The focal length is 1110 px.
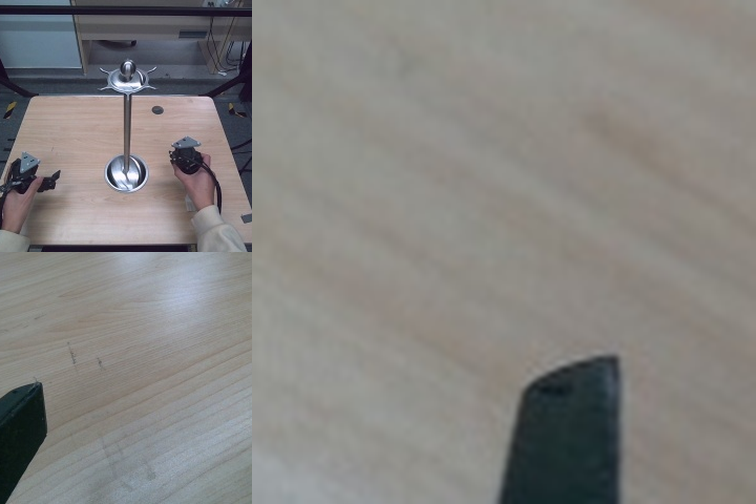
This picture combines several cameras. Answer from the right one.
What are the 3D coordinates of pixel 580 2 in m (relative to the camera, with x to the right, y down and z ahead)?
(0.017, -0.052, 0.239)

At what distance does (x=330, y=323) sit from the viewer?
18.5 centimetres

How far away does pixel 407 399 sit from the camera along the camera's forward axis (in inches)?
7.02

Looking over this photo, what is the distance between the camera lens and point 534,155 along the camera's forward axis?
212 millimetres

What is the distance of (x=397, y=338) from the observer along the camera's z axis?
0.18 meters

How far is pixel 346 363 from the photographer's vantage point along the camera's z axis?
0.593 feet

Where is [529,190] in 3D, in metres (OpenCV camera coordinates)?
(0.005, -0.011, 0.207)

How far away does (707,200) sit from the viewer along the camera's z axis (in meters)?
0.21

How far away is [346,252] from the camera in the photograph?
19.4 centimetres

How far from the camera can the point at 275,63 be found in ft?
0.71

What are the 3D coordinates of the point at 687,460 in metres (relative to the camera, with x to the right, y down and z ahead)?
(0.030, 0.034, 0.177)

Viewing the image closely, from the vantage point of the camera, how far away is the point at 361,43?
0.22 m
